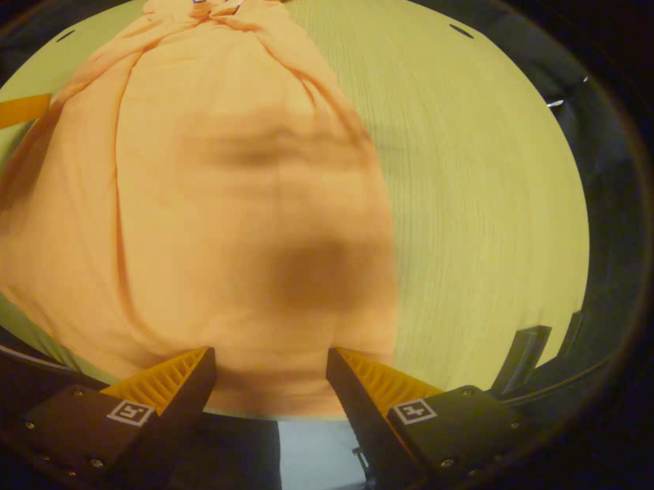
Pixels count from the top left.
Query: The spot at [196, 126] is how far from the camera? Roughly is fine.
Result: It's about 0.12 m away.
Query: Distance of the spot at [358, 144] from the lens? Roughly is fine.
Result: Roughly 0.13 m from the viewpoint.
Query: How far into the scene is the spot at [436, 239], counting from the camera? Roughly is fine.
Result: Its depth is about 0.15 m.
